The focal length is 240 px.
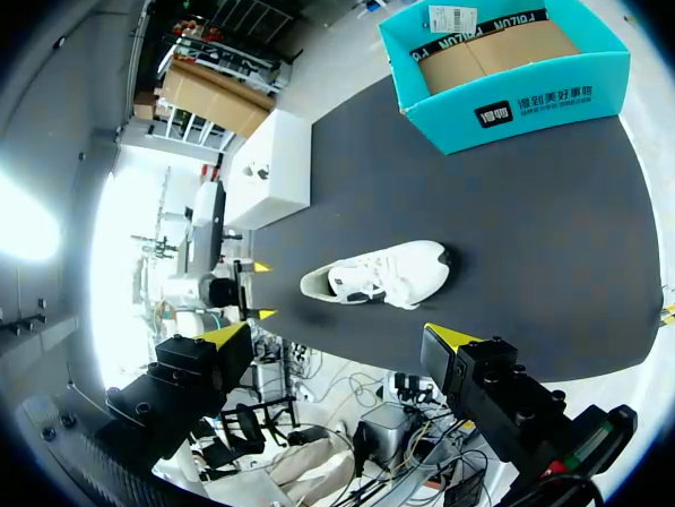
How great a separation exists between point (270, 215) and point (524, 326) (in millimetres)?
740

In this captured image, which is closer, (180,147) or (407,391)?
(407,391)

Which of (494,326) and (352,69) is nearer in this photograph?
(494,326)

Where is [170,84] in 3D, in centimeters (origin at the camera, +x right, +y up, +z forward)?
(-235.2, 231.7, 207.7)

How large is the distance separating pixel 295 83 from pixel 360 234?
10.042 ft

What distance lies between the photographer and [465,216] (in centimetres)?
36.3

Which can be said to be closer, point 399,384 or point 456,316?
point 456,316

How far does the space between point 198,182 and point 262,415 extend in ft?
14.385

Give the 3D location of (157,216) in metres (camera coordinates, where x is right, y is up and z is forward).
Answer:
(-3.333, 0.640, 3.489)

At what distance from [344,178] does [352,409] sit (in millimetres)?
1557

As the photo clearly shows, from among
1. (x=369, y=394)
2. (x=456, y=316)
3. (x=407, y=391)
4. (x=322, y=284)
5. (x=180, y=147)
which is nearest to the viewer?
(x=456, y=316)

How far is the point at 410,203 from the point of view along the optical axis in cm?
44.5

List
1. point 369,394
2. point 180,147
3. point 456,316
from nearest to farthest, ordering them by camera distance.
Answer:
point 456,316 < point 369,394 < point 180,147

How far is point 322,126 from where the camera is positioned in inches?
26.81

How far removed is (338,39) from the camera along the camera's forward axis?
6.596 feet

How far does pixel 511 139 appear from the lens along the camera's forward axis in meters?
0.294

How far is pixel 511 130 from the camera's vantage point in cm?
27.5

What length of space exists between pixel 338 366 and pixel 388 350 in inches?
50.57

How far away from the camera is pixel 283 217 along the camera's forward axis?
2.579 ft

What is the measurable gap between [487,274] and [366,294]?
0.706ft

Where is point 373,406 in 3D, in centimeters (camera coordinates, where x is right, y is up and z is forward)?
(23.2, -100.1, 131.9)

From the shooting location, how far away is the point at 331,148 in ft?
2.089

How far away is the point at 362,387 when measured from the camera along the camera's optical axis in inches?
55.38
